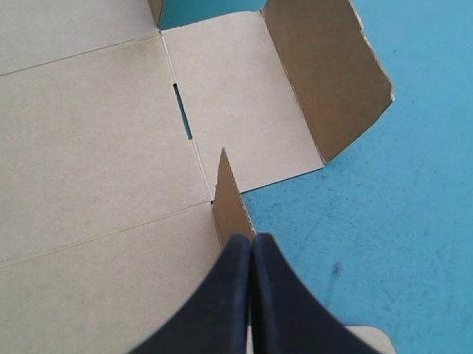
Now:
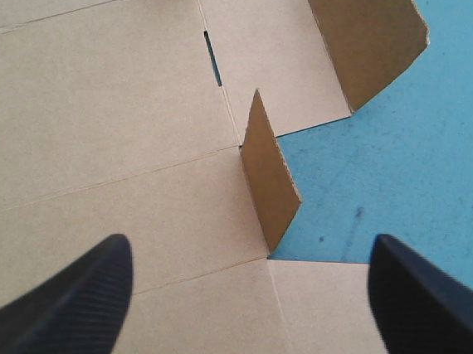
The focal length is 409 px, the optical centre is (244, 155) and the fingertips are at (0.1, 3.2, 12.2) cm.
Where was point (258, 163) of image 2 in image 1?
[227, 221]
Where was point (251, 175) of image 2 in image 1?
[223, 233]
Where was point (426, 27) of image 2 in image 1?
[391, 83]
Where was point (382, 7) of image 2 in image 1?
[348, 61]
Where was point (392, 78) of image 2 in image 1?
[361, 131]
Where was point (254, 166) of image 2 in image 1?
[224, 224]
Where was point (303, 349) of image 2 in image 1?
out of view
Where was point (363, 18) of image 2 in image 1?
[329, 72]
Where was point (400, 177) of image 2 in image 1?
[376, 230]
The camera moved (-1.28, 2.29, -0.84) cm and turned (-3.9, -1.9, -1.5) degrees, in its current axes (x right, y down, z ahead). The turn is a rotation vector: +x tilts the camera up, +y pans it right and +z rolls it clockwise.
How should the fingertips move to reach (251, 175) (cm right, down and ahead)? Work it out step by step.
Match in image 1: (223, 233)
Lens distortion: small
Corrected for the turn = (223, 233) rotated by (3.9, 1.9, 1.5) degrees = (235, 204)
Parallax in y = 204 − 175 = 29 px
Pixels from centre = 204 − 155 = 49 px
Depth = (focal length × move down − pixels from centre × move ahead) ÷ parallax = (409 × 2.29 − 49 × (-0.84)) ÷ 29 = (936.61 − (-41.16)) ÷ 29 = 977.77 ÷ 29 = 33.7 cm
Right of the camera = (x − centre x) × depth ÷ focal length = (251 − 244) × 33.7 ÷ 409 = 0.6 cm
Down from the camera = (y − centre y) × depth ÷ focal length = (175 − 155) × 33.7 ÷ 409 = 1.6 cm
From the fingertips = (right, down, depth) − fingertips = (0.6, 1.6, 33.7) − (0.1, 3.2, 12.2) = (0.5, -1.6, 21.5) cm
Is that point where the fingertips would close? no
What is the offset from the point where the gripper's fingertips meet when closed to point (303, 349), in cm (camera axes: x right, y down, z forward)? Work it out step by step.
Match in image 1: out of view, so can't triangulate
Estimated depth ≈ 30.5 cm
Right of the camera ≈ 4.4 cm
Down from the camera ≈ 14.3 cm
From the fingertips = (right, down, depth) − fingertips = (4.4, 14.3, 30.5) − (0.1, 3.2, 12.2) = (4.3, 11.1, 18.3) cm
Is that point where the fingertips would close? no
